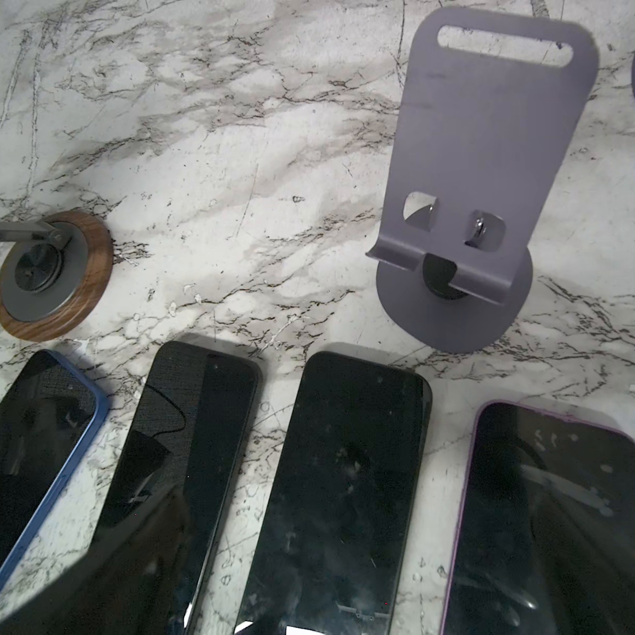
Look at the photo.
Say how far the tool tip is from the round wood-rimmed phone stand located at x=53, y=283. 27.6 cm
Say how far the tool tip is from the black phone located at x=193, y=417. 14.9 cm
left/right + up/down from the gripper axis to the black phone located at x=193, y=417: 9.9 cm left / 5.7 cm down
